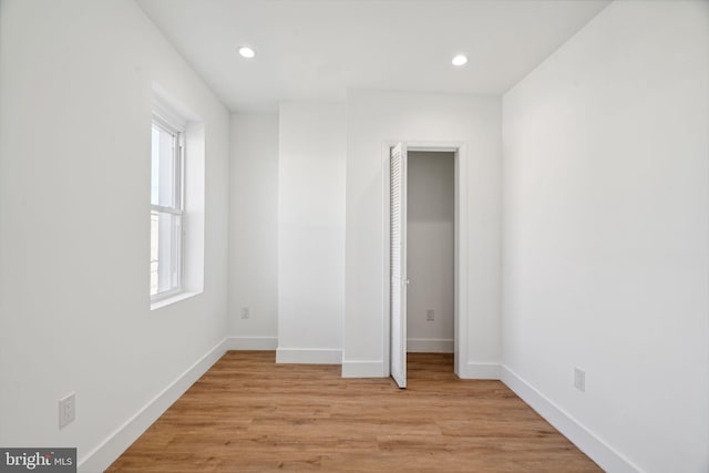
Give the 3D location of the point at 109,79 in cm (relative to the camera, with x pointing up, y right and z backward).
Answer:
(85, -133, -191)

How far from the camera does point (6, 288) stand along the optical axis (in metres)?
1.33

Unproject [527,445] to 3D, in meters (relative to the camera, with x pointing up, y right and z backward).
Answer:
(-1.29, 1.07, -2.18)

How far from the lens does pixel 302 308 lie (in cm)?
367

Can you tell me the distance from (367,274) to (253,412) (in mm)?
1458

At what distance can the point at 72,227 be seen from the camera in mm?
1653

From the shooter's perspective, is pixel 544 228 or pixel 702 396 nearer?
pixel 702 396

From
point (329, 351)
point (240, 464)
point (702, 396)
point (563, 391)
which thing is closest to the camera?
point (702, 396)

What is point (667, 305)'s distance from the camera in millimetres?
1672

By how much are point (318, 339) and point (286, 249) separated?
990 mm

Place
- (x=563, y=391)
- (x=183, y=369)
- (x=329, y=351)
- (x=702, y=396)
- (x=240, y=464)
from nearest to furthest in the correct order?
(x=702, y=396) → (x=240, y=464) → (x=563, y=391) → (x=183, y=369) → (x=329, y=351)

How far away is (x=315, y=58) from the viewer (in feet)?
8.96

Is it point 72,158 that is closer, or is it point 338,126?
point 72,158

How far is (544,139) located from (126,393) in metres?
3.27

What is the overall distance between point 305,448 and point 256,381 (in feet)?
3.78

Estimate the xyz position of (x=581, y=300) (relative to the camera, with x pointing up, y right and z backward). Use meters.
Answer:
(-0.41, 1.44, -2.24)

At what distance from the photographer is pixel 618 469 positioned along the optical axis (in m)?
1.89

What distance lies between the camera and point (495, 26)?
7.52 feet

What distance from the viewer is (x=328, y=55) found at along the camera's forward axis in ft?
8.84

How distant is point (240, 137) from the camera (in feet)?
13.2

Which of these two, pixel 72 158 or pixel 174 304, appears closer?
pixel 72 158

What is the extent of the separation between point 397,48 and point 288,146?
154 cm

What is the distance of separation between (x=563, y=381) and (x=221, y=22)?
3.29m
